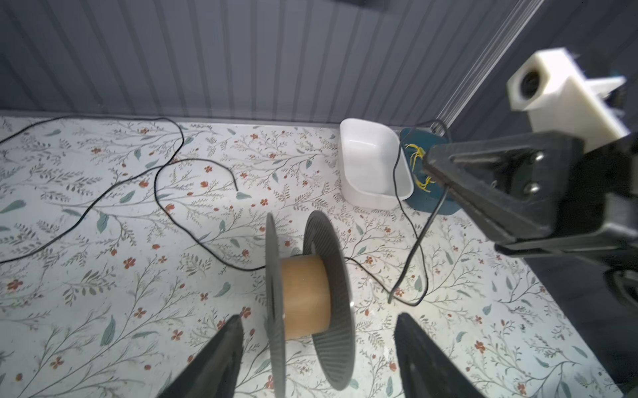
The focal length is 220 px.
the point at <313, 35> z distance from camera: 0.51 m
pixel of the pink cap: not in this picture
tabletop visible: yes
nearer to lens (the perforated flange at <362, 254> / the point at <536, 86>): not in view
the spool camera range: 0.24 m
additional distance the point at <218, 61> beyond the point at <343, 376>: 0.28 m
